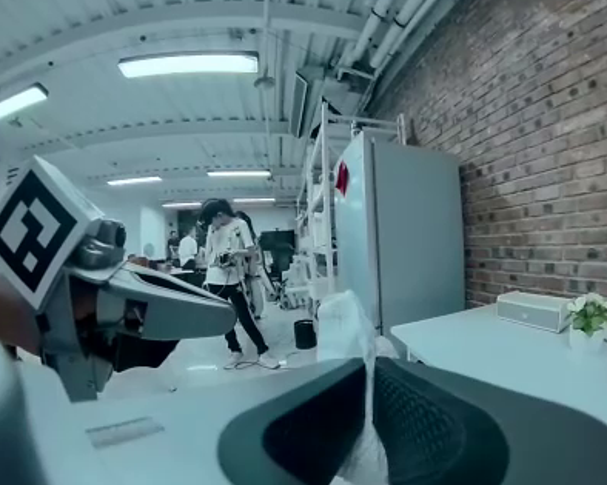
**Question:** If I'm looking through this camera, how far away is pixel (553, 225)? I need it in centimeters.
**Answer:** 52 cm

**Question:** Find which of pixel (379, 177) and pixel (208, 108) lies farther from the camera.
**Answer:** pixel (208, 108)

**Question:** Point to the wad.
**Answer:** (342, 317)

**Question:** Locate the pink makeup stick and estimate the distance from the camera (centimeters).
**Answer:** not in view

